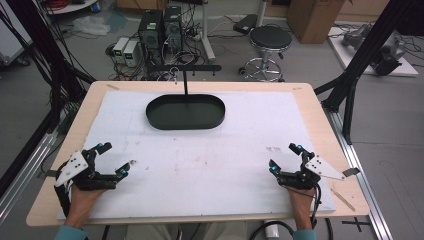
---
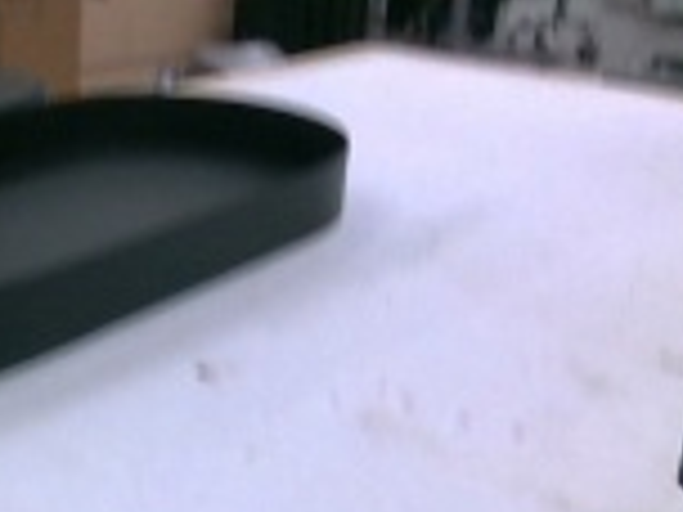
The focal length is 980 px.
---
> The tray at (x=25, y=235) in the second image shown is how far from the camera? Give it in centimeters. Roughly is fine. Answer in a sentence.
As far as I can tell, the tray at (x=25, y=235) in the second image shown is 38cm from the camera.
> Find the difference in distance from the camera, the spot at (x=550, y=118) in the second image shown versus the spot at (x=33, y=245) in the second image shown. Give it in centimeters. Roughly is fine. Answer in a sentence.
The range offset of the spot at (x=550, y=118) in the second image shown beyond the spot at (x=33, y=245) in the second image shown is 26cm.
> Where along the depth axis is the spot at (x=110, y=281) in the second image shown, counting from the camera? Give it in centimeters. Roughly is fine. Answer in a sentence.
The estimated depth of the spot at (x=110, y=281) in the second image shown from the camera is 30cm.
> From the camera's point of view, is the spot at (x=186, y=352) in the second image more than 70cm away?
No
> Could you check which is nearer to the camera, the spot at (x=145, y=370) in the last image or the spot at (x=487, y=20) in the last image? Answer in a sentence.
The nearer to the camera, of the spot at (x=145, y=370) in the last image and the spot at (x=487, y=20) in the last image, is the spot at (x=145, y=370) in the last image.
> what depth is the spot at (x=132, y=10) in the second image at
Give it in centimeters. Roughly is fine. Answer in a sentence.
Looking through the camera, the spot at (x=132, y=10) in the second image is about 328cm away.
